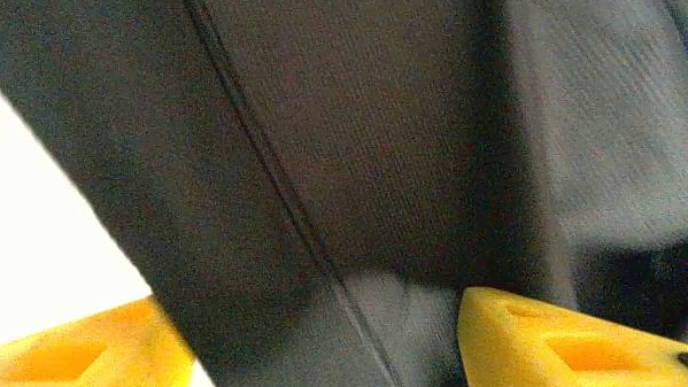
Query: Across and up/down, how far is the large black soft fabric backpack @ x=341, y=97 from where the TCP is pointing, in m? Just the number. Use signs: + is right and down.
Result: (0.002, -0.042)
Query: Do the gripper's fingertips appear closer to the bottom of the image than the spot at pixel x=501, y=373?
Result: no
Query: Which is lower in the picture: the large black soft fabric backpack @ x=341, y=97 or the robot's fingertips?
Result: the robot's fingertips
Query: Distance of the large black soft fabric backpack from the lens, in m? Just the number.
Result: 0.087
